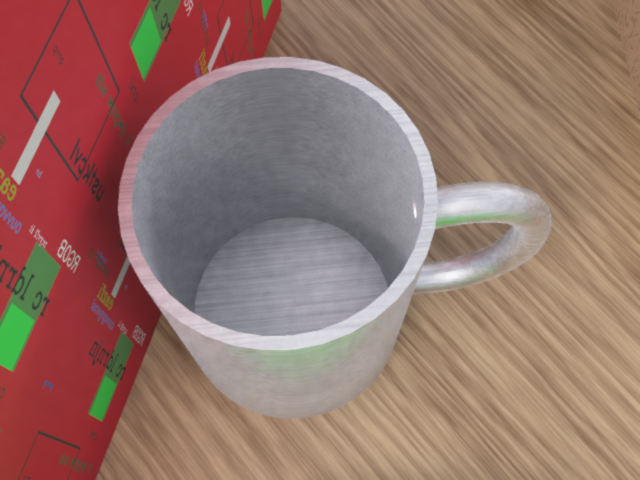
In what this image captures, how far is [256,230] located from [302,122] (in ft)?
0.231

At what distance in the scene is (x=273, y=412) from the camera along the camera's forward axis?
0.251m

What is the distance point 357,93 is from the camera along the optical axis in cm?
19.2

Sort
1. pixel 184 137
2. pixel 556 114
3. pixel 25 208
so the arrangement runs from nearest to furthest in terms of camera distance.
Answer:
pixel 25 208 → pixel 184 137 → pixel 556 114

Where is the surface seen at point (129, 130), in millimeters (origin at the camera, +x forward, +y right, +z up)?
(197, -46, 27)

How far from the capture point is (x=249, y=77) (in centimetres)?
19.4

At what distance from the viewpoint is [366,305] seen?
269 mm

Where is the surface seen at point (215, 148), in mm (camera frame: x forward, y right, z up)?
(218, -28, 25)

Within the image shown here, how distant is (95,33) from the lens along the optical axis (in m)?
0.165

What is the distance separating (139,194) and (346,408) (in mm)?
110

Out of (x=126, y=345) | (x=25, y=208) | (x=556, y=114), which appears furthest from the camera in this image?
(x=556, y=114)

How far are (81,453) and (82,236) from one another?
0.077m

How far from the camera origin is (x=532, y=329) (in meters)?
0.270

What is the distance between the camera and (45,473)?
208mm

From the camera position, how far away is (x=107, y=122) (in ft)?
0.601

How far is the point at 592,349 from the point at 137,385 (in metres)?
0.150

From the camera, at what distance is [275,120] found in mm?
216

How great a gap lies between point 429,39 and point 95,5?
0.574ft

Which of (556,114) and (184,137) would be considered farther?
(556,114)

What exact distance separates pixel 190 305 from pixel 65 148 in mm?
102

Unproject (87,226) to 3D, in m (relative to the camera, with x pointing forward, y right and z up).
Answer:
(0.189, -0.054, 0.003)

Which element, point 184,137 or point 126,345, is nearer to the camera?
point 184,137

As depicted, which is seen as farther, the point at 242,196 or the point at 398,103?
the point at 398,103
